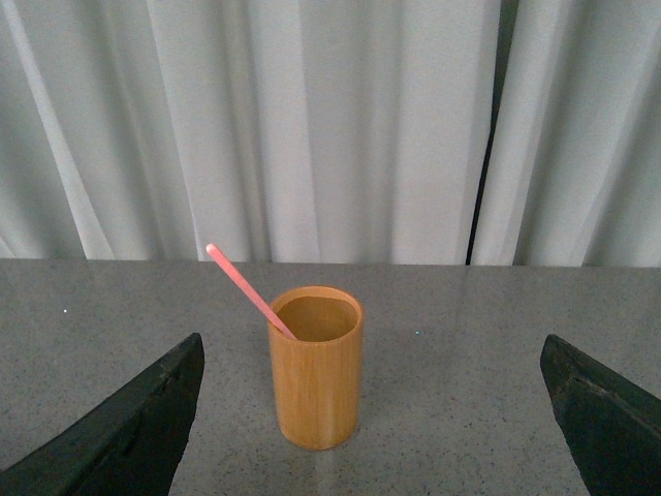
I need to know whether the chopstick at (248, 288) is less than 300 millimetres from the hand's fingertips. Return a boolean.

true

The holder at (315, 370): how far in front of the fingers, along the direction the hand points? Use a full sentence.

In the pointing direction, the distance still to close between the jaws and the holder at (315, 370) is 0.156 metres.

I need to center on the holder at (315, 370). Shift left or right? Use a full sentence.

Aligning the TCP with the holder at (315, 370) requires a shift to the left.

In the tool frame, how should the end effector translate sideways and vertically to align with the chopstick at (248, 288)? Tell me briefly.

It's 0.069 metres to the left and 0.103 metres down.

